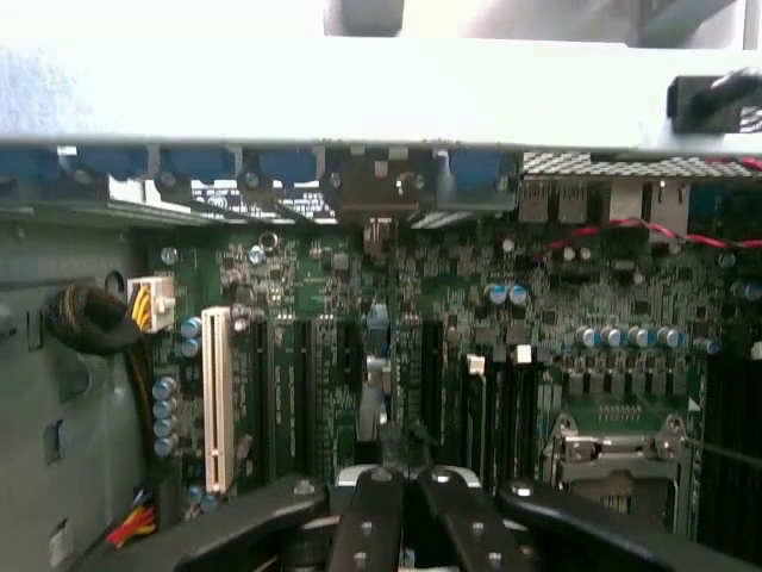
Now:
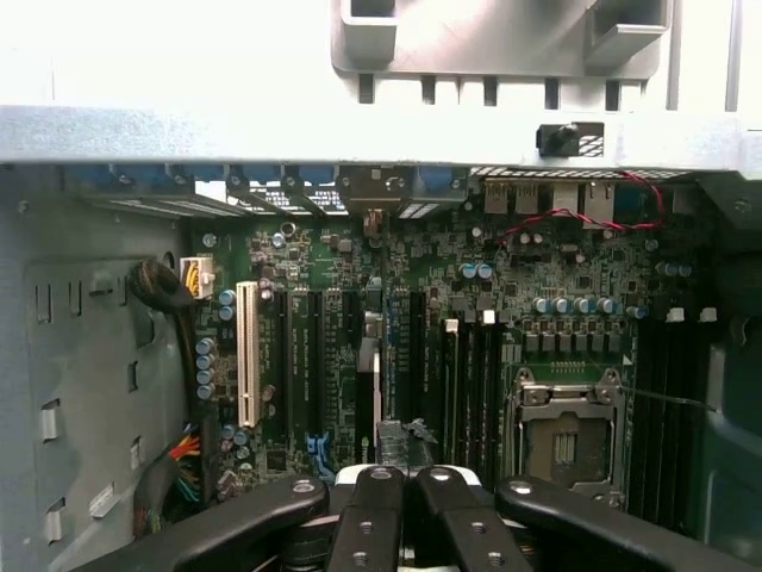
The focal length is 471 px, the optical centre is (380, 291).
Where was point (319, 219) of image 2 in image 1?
[308, 229]
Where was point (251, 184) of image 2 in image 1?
[193, 184]
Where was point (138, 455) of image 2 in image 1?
[63, 546]
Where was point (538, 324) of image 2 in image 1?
[583, 360]
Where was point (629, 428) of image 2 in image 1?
[695, 489]
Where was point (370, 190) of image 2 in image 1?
[372, 193]
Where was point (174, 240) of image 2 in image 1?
[122, 255]
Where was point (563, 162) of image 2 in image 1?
[712, 143]
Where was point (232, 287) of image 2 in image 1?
[198, 315]
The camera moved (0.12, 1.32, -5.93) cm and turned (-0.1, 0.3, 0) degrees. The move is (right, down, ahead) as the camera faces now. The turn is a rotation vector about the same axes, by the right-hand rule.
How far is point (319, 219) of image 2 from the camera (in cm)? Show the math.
Match in image 1: (308, 229)
Lens distortion: small
With the camera's turn undone = (308, 229) rotated by (0.1, -0.3, 0) degrees = (305, 228)
Shift in x = 305 - 319 = -14 px
Pixels from centre = 305 - 380 = -75 px
Depth = (focal length · move right - pixels from centre · move ahead) / shift = (471 · 0.12 - (-75) · (-5.93)) / (-14) = (56.52 - 444.75) / (-14) = -388.23 / (-14) = 27.7 cm
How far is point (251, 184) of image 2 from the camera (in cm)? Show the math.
Match in image 1: (193, 184)
Lens distortion: small
With the camera's turn undone = (193, 184) rotated by (0.1, -0.3, 0) degrees = (190, 183)
Shift in x = 190 - 251 = -61 px
Pixels from centre = 190 - 380 = -190 px
Depth = (focal length · move right - pixels from centre · move ahead) / shift = (471 · 0.12 - (-190) · (-5.93)) / (-61) = (56.52 - 1126.7) / (-61) = -1070.18 / (-61) = 17.5 cm
